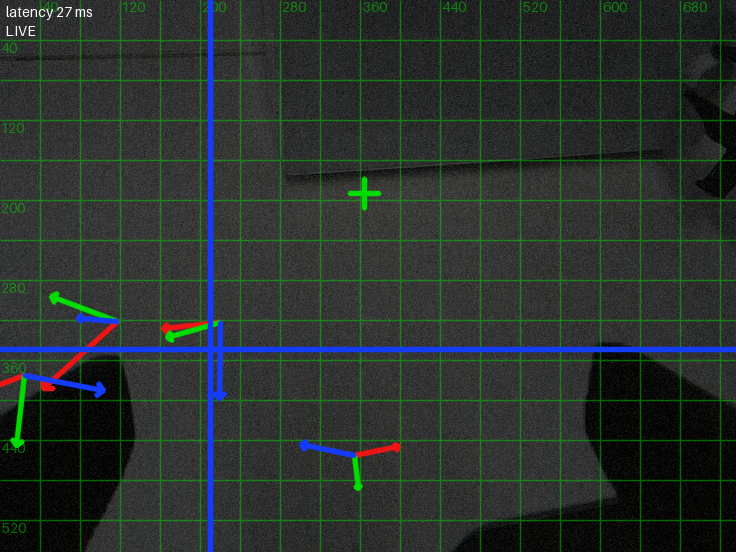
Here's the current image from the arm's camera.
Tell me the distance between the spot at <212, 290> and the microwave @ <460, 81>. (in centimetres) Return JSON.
{"estimate_cm": 27.4}
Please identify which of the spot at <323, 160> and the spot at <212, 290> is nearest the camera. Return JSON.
{"estimate": "spot at <212, 290>"}
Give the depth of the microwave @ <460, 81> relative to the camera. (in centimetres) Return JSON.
{"estimate_cm": 49.2}
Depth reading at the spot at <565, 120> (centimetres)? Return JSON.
{"estimate_cm": 54.8}
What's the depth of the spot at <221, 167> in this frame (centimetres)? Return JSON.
{"estimate_cm": 55.7}
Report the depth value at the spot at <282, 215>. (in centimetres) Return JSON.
{"estimate_cm": 51.8}
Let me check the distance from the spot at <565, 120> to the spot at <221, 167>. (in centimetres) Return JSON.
{"estimate_cm": 33.6}
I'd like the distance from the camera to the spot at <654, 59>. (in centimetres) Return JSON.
{"estimate_cm": 51.3}
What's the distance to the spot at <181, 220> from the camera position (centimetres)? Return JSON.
{"estimate_cm": 50.6}
